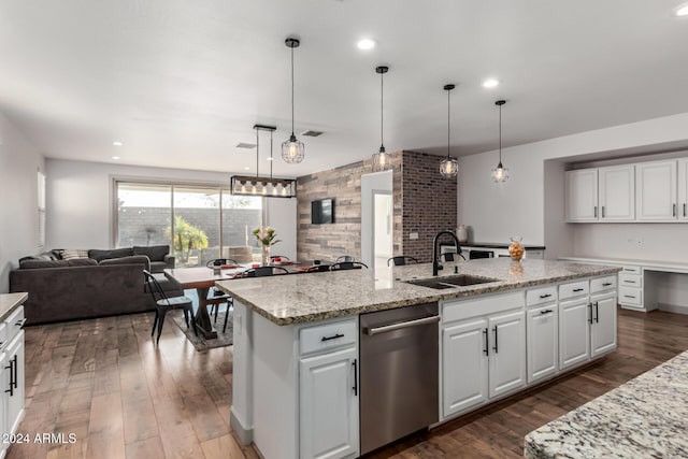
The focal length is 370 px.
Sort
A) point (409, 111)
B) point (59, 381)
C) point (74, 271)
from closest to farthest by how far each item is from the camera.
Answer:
1. point (59, 381)
2. point (409, 111)
3. point (74, 271)

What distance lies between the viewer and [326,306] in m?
1.89

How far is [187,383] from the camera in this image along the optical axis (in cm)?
310

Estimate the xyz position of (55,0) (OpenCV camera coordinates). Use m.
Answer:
(-1.72, -1.36, 2.19)

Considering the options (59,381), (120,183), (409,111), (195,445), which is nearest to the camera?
(195,445)

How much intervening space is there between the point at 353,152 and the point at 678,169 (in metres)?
4.70

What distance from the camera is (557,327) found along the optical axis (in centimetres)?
298

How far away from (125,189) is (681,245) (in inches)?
400

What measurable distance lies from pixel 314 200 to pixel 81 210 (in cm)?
499

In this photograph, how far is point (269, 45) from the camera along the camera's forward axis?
272 centimetres

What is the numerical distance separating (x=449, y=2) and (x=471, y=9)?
17cm

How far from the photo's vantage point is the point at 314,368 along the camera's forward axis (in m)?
1.80

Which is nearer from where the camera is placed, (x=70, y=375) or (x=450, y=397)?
(x=450, y=397)

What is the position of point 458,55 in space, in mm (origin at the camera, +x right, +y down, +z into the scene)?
(914, -1391, 2936)

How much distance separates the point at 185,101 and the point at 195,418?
3101 mm

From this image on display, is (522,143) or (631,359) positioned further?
(522,143)

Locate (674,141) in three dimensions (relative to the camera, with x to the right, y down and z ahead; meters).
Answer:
(4.12, -1.10, 4.58)

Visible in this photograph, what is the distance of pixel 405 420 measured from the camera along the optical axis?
7.01 feet

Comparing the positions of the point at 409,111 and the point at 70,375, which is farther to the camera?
the point at 409,111

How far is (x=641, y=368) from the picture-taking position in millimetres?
3312

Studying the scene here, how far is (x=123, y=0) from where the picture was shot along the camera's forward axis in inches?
86.0

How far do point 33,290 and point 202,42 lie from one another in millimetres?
4335

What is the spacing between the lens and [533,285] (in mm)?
2773
